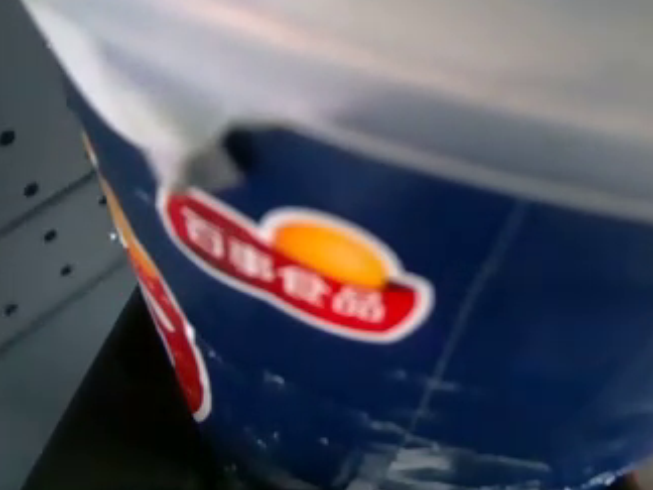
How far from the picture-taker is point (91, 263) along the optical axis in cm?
27.4

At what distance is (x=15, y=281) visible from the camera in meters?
0.246

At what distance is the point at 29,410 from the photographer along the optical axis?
9.75 inches

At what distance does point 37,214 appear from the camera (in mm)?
239

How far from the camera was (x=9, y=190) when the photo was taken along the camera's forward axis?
0.224 meters

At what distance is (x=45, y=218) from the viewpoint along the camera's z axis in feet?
0.796
